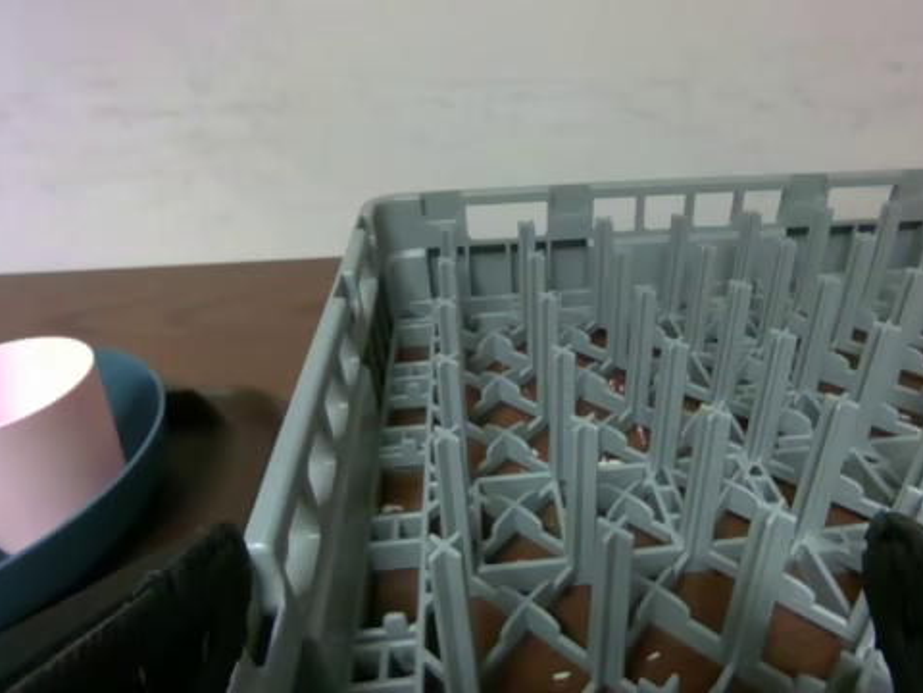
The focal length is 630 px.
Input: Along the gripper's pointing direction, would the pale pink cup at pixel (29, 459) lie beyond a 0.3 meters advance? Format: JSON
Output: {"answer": false}
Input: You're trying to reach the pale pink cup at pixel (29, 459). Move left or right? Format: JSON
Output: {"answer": "left"}
